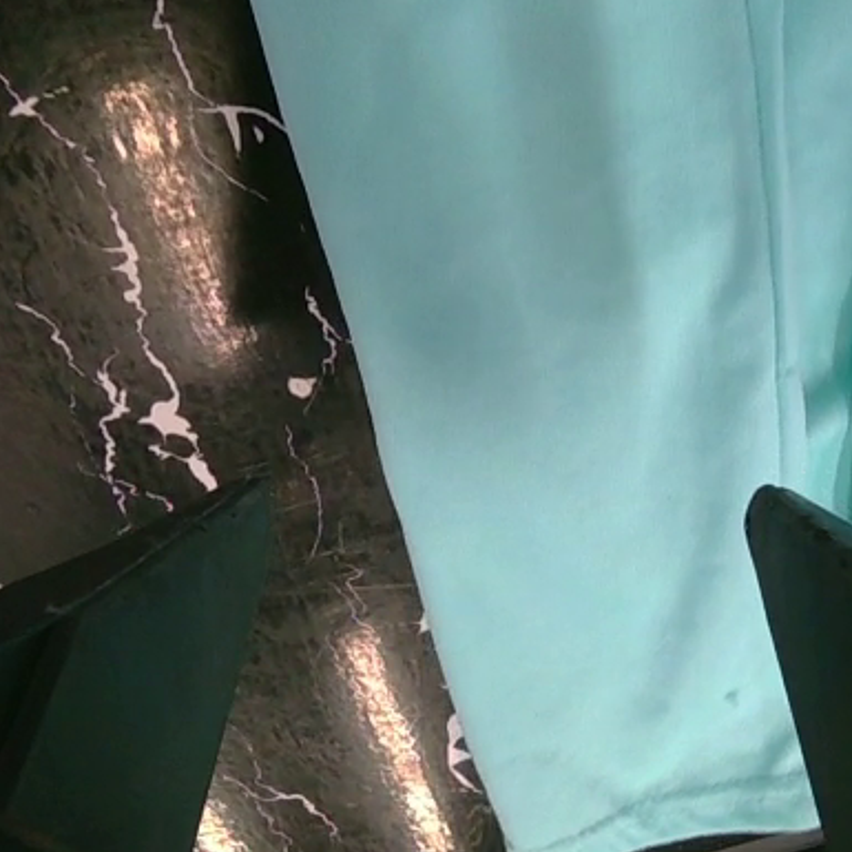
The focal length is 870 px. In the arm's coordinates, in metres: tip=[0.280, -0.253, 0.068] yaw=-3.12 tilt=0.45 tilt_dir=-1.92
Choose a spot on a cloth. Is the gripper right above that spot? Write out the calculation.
Cloth: at (609, 98)
Spot straight below the gripper: (476, 387)
Offset right in the image ≈ 0.028 m
Offset up in the image ≈ 0.061 m
Image right, in the arm's axes = (cos(yaw), sin(yaw)) = (cos(-3.12), sin(-3.12)) = (-1.000, -0.022)
Image up, in the arm's axes = (-sin(yaw), cos(yaw)) = (0.022, -1.000)
Move = offset right × image right + offset up × image up = 0.028 × (-1.000, -0.022) + 0.061 × (0.022, -1.000) = (-0.027, -0.062) m
Target = tip + move = (0.280, -0.253) + (-0.027, -0.062) = (0.253, -0.315) m
Distance to move = √((-0.027)² + (-0.062)²) = 0.068 m
Lined up (within 0.02 m)? 0.068 ≥ 0.02, so no
